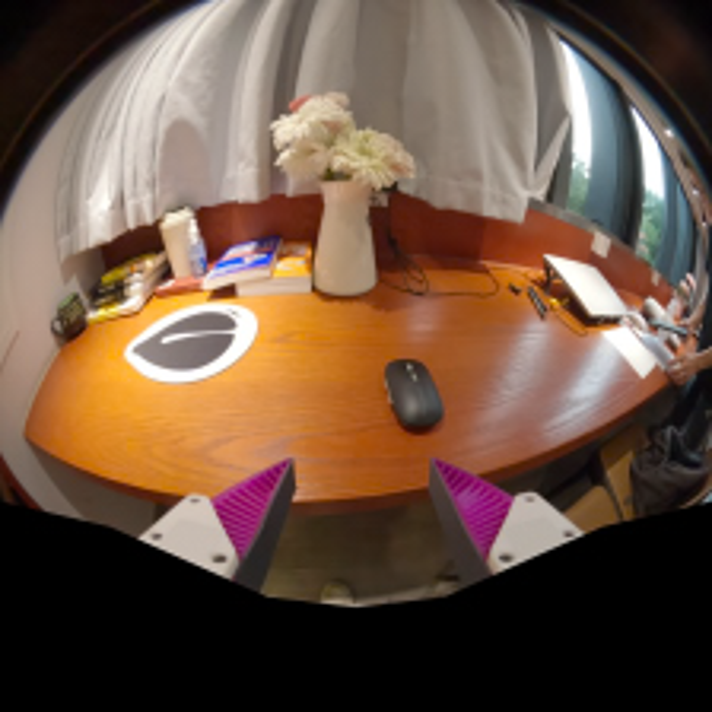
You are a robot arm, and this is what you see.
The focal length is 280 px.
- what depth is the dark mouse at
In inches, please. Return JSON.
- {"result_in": 12}
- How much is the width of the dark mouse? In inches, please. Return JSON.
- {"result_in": 2}
